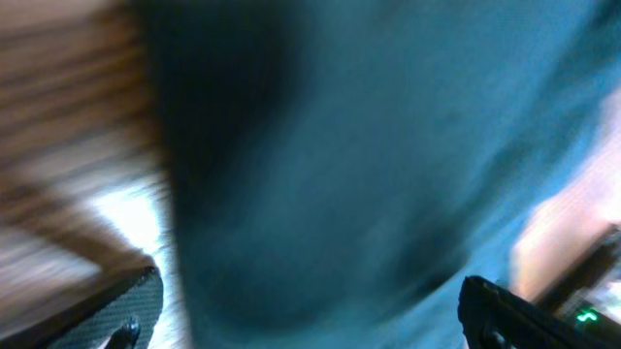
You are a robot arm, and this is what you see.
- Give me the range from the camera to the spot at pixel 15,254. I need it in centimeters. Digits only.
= 7.4
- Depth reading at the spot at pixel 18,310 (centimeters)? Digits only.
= 7.9
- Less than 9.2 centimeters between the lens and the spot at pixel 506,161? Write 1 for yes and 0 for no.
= 0
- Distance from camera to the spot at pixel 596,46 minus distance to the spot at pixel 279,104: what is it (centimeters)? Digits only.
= 8.5
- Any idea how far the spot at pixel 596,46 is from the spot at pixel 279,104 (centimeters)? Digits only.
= 19.8
